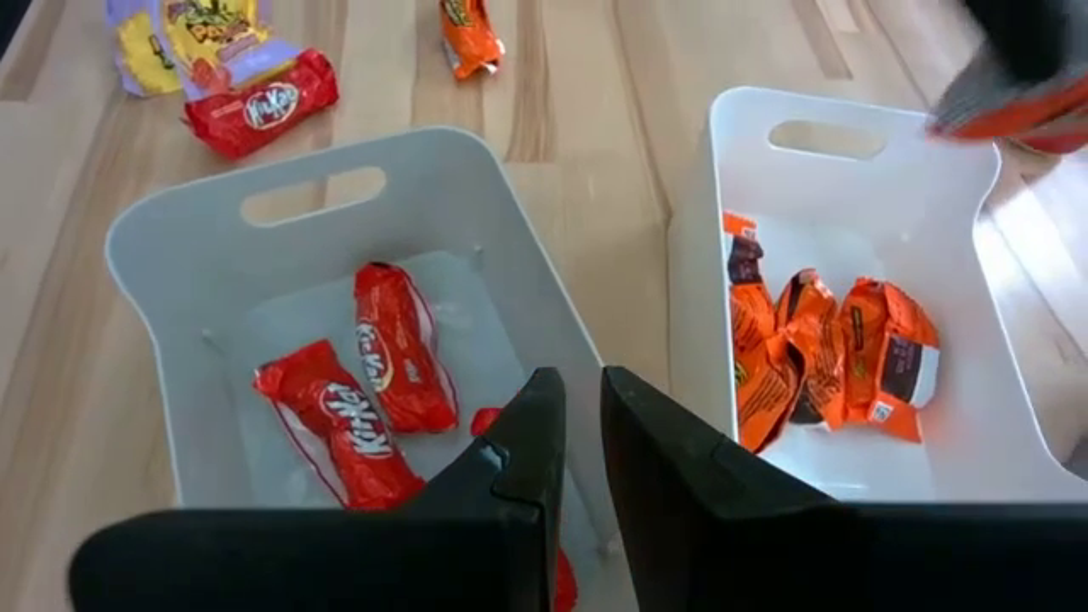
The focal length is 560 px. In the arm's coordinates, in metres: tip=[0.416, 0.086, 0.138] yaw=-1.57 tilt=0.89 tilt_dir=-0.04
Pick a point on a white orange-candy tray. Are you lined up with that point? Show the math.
White orange-candy tray: at (852, 162)
Where the gripper would land if lowered straight down: (547, 517)
Offset right in the picture ≈ 0.150 m
Offset up in the picture ≈ 0.163 m
Picture right, in the arm's axes = (cos(yaw), sin(yaw)) = (cos(-1.57), sin(-1.57)) = (0.001, -1.000)
Picture up, in the arm's axes = (-sin(yaw), cos(yaw)) = (1.000, 0.001)
Move = offset right * picture right + offset up * picture up = 0.150 * (0.001, -1.000) + 0.163 * (1.000, 0.001) = (0.163, -0.150) m
Goal = tip + move = (0.416, 0.086) + (0.163, -0.150) = (0.579, -0.064) m
Length of the move = sqrt(0.163^2 + (-0.150)^2) = 0.222 m
Lined up (within 0.02 m)? 0.222 >= 0.02, so no
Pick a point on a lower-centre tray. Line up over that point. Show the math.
Lower-centre tray: at (179, 230)
Where the gripper would land if lowered straight down: (547, 517)
Offset right in the picture ≈ -0.140 m
Offset up in the picture ≈ 0.084 m
Picture right, in the arm's axes = (cos(yaw), sin(yaw)) = (cos(-1.57), sin(-1.57)) = (0.001, -1.000)
Picture up, in the arm's axes = (-sin(yaw), cos(yaw)) = (1.000, 0.001)
Move = offset right * picture right + offset up * picture up = -0.140 * (0.001, -1.000) + 0.084 * (1.000, 0.001) = (0.084, 0.140) m
Goal = tip + move = (0.416, 0.086) + (0.084, 0.140) = (0.500, 0.226) m
Length of the move = sqrt(0.084^2 + 0.140^2) = 0.163 m
Lined up before moving (within 0.02 m)? 0.163 >= 0.02, so no
